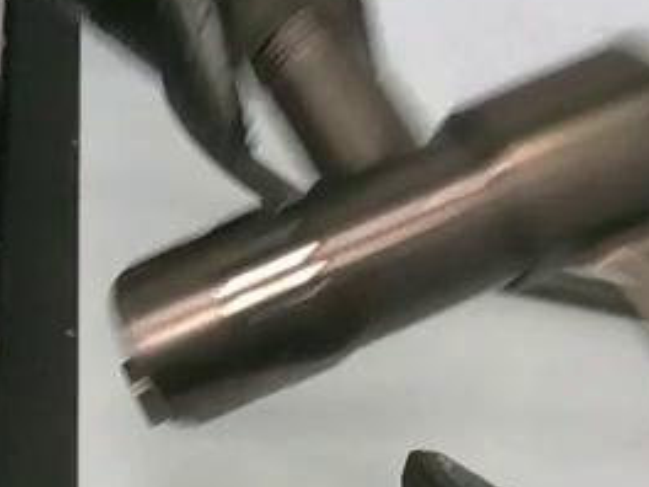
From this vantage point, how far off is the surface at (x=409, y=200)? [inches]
5.8
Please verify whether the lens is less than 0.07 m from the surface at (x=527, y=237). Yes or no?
no
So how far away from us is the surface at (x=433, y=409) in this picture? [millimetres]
434
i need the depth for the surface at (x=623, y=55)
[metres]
0.160
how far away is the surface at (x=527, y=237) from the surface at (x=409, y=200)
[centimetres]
1.9
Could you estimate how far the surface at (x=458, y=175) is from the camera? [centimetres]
14.9
